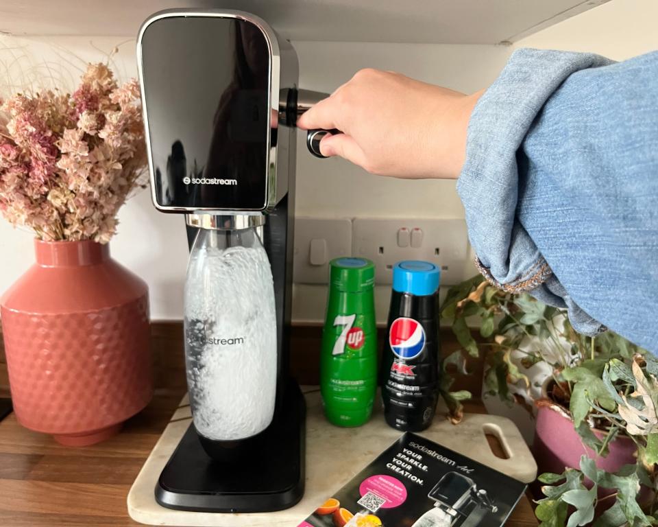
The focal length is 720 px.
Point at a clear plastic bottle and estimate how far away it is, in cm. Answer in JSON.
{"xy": [229, 335], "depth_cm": 68.3}
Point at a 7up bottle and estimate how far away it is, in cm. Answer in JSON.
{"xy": [349, 343], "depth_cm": 81.2}
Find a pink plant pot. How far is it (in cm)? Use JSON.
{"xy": [571, 450], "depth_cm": 77.6}
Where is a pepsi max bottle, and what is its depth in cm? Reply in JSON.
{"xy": [411, 348], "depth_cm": 80.2}
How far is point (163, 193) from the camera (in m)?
0.666
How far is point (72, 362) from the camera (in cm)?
76.9
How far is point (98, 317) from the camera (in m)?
0.769
